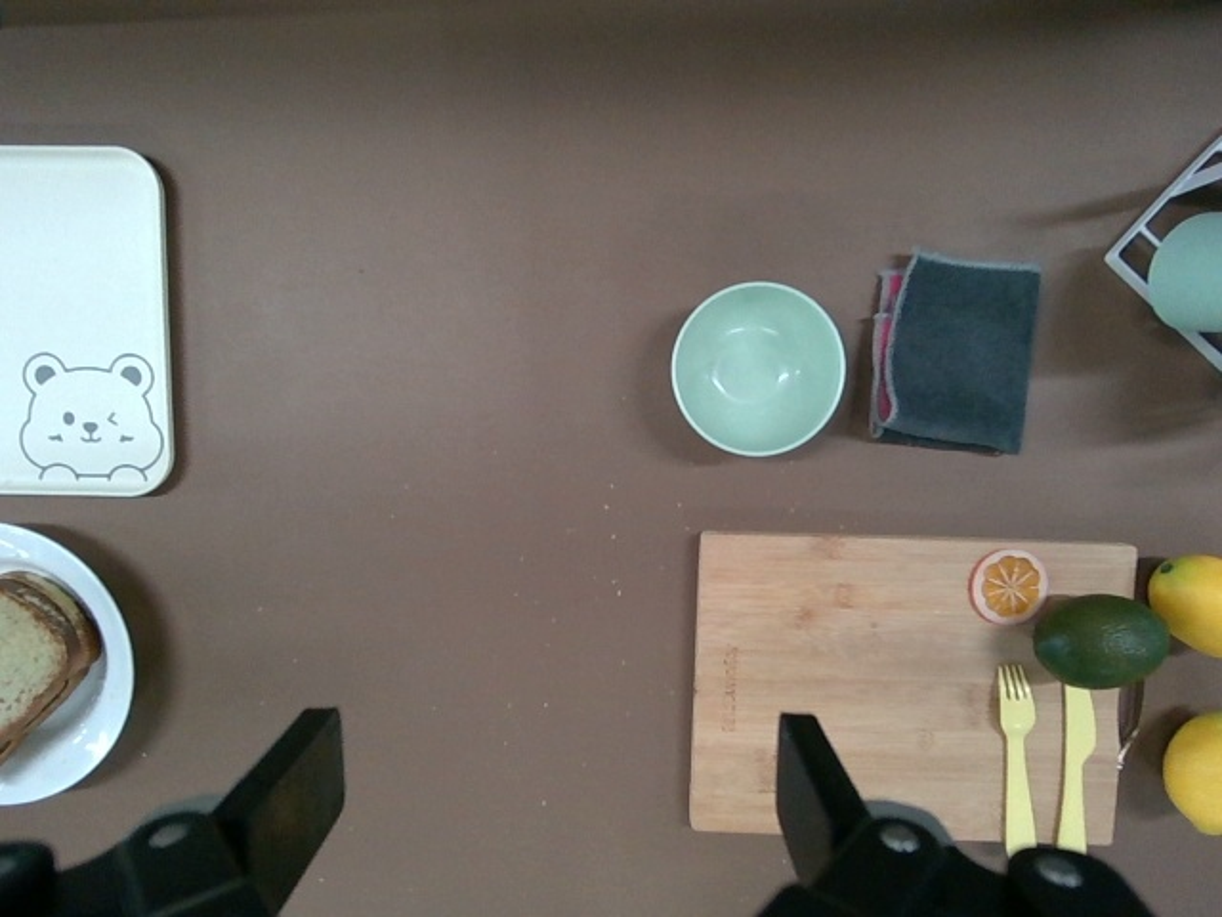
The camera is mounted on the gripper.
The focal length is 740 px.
Could you work out how the green bowl at 757,363 must move to reach the plate at 58,755, in terms of the camera's left/right, up/down and forward/back?
Answer:
54.8 centimetres to the left, 30.6 centimetres down and 3.4 centimetres forward
To end up at the wooden cutting board at 854,631, should the plate at 58,755 be nudged left or right?
Answer:
right
I need the image direction: is the green bowl at 757,363 up or down from the wooden cutting board at 854,631 in this shot?
Answer:
up
